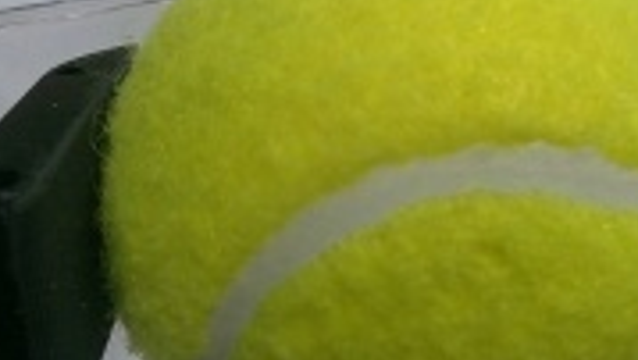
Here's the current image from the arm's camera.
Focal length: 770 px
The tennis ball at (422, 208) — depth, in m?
About 0.066 m.
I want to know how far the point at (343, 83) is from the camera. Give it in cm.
Close to 6.9 cm.
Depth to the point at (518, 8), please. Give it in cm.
Close to 7.0 cm.
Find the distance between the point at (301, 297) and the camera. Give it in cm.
The camera is 7.0 cm from the point at (301, 297).
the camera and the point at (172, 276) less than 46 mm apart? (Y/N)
N
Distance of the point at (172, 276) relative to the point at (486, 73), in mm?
~37 mm
